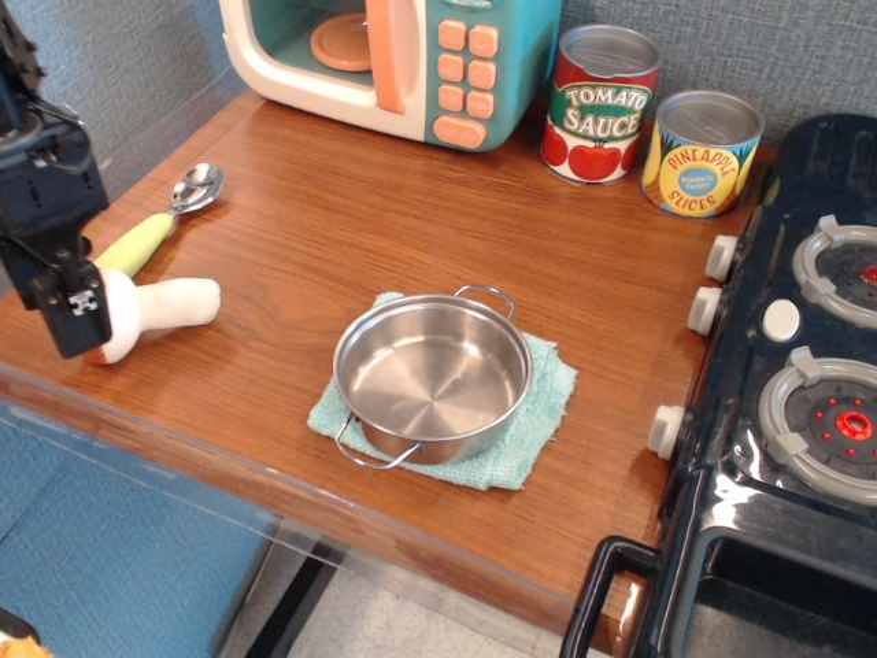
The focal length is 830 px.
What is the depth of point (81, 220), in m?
0.396
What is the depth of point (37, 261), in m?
0.402
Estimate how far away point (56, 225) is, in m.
0.392
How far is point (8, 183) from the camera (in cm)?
37.4
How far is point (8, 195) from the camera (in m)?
0.377
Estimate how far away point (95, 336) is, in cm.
41.7
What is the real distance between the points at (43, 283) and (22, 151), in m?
0.059
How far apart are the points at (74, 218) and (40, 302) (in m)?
0.044
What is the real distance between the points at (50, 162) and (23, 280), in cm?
8.9
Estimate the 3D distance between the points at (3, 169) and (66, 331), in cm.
8.1
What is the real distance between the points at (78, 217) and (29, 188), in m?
0.025
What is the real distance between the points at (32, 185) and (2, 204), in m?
0.016
